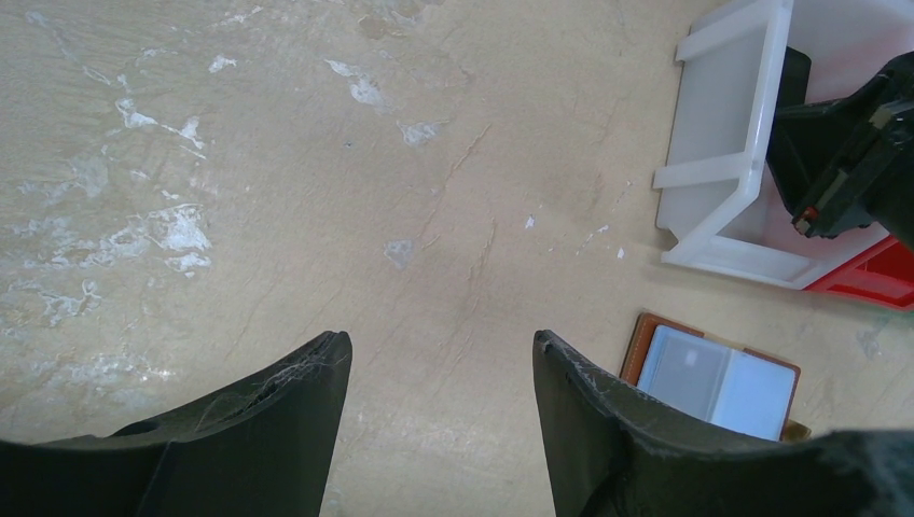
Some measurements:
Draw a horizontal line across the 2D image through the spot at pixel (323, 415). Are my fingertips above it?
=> Yes
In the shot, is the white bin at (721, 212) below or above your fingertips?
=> Above
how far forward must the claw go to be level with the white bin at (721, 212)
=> 11.0 cm
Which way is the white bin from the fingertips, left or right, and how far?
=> Right: 15.0 cm
